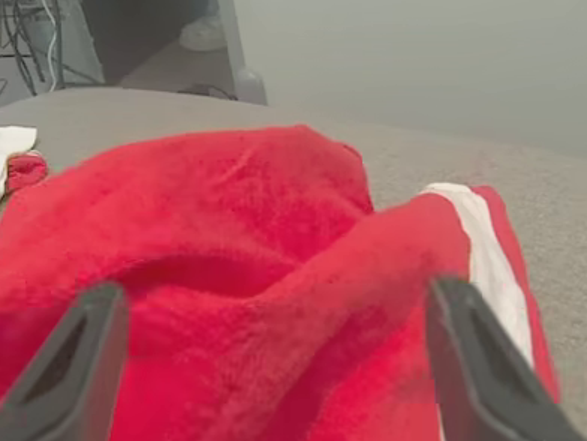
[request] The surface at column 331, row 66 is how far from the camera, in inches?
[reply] I'd estimate 31 inches.
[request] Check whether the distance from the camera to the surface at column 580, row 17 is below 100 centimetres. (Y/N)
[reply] Y
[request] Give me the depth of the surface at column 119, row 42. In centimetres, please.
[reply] 134 centimetres.
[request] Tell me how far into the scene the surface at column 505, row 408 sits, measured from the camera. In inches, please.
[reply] It's 3 inches away.
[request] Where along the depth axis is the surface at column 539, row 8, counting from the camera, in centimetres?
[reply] That's 61 centimetres.
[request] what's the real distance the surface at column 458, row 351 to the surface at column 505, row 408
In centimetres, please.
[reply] 1 centimetre
